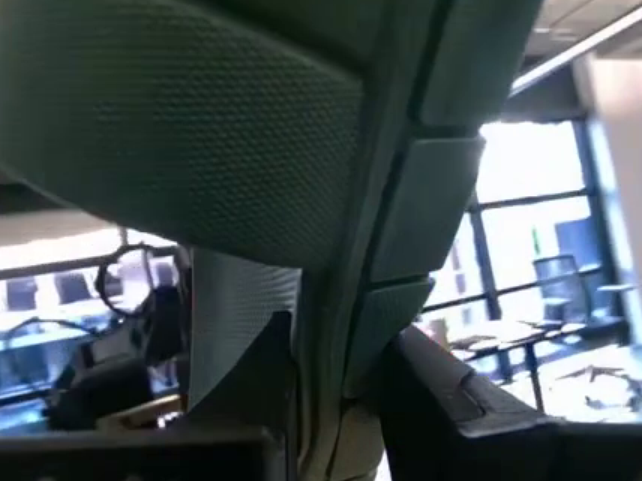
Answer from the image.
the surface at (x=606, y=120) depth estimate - 4.37 m
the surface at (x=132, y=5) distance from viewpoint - 0.06 m
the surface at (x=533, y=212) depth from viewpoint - 4.34 m
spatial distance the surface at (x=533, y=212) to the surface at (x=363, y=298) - 4.64 m
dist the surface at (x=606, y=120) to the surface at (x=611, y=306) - 1.63 m
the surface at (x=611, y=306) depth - 4.37 m
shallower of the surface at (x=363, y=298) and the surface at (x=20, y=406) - The surface at (x=363, y=298)
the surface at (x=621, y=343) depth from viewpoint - 4.42 m
